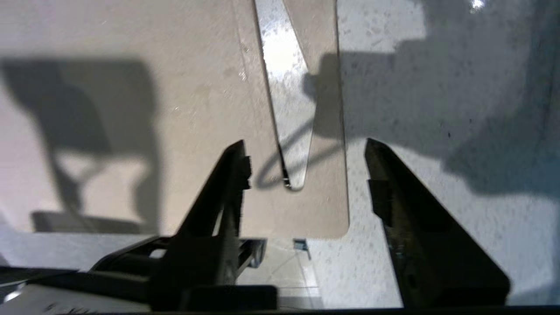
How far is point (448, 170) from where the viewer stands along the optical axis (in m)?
0.206

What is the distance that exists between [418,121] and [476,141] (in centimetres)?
4.2

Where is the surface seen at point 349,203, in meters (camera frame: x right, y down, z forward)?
(0.058, 0.037, 0.238)

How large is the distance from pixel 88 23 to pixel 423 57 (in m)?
0.255

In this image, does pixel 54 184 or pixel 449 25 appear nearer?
pixel 449 25

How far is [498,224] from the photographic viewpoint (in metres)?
0.209

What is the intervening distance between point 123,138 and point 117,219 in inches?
3.87

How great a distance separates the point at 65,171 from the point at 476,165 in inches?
14.76

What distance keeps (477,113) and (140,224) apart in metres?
0.320

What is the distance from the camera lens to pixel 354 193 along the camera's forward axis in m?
0.234

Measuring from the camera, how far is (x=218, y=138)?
0.241m

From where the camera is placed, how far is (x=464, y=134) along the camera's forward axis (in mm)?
198

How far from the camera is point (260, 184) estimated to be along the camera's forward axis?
24.9 centimetres

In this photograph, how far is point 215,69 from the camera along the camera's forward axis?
22.0 cm

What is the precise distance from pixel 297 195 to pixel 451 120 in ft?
0.429

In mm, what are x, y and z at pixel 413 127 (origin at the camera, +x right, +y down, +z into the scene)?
(97, -24, 205)

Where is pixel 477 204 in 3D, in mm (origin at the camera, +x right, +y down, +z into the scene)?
(148, 34, 208)

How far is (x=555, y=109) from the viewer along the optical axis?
6.97 inches

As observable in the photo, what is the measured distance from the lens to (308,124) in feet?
0.729

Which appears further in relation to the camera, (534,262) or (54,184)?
(54,184)
